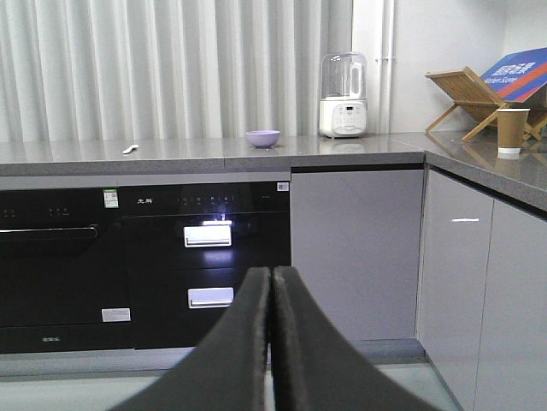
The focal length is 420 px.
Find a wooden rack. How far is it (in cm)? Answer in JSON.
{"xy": [466, 96], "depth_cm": 176.7}
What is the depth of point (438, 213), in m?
1.369
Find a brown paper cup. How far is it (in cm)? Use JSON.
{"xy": [513, 130], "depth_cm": 126.2}
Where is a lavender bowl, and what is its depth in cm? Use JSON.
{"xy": [262, 138], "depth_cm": 157.7}
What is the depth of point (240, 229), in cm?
149.0
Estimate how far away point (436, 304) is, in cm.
142.8
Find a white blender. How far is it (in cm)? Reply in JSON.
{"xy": [343, 83], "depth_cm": 186.3}
